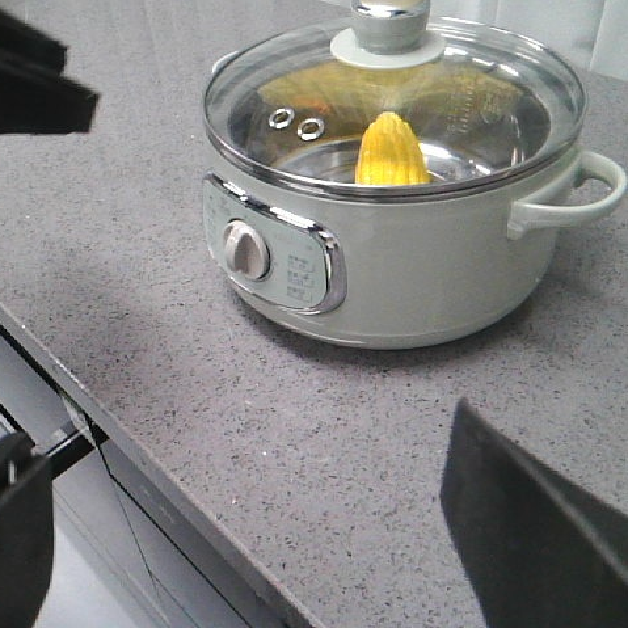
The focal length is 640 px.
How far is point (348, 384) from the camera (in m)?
0.42
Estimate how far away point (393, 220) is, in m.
0.34
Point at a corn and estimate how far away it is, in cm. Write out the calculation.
Position in the image: (390, 159)
Opposite edges: (361, 148), (418, 148)
Apparent size = 418 - 361 = 57 px
True size ≈ 4.0 cm
Depth = focal length * true size / apparent size = 640 * 4.0 / 57 = 44.9 cm
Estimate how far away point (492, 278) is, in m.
0.38
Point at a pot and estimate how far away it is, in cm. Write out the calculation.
Position in the image: (353, 264)
Opposite edges: (211, 255), (583, 92)
Apparent size = sqrt((583 - 211)^2 + (255 - 92)^2) = 406 px
True size ≈ 24.7 cm
Depth = focal length * true size / apparent size = 640 * 24.7 / 406 = 38.9 cm
